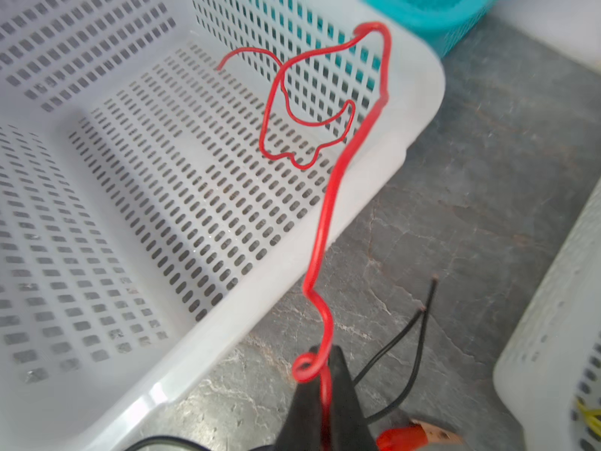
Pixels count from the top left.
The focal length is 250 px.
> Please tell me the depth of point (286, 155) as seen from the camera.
24.2 centimetres
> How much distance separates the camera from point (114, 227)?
24.5 centimetres
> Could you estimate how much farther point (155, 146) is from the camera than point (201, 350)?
16.3 centimetres
